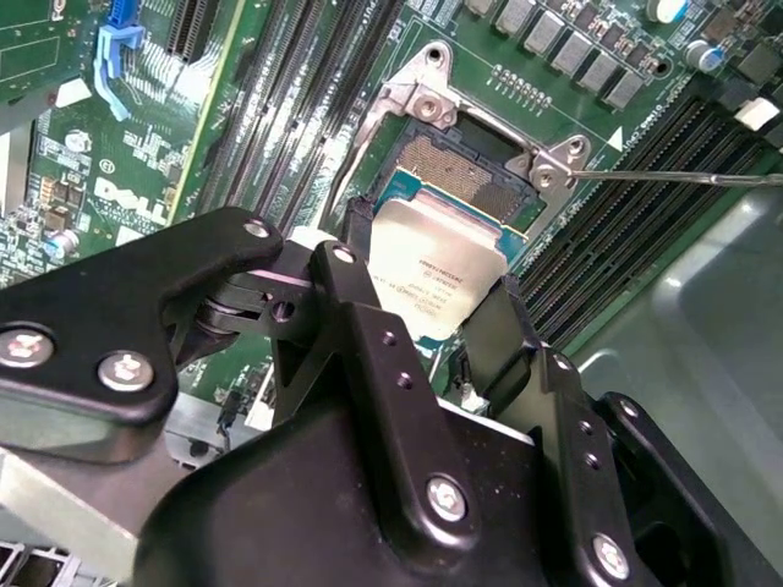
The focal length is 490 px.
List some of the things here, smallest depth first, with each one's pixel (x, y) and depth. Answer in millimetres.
- black RAM slot: [192, 21]; 134 mm
- cylindrical capacitor: [701, 55]; 138 mm
- blue plastic clip: [107, 62]; 139 mm
- metal CPU socket bracket: [421, 89]; 147 mm
- green motherboard: [262, 107]; 154 mm
- cylindrical capacitor: [77, 141]; 163 mm
- black RAM slot: [623, 229]; 178 mm
- cylindrical capacitor: [61, 245]; 181 mm

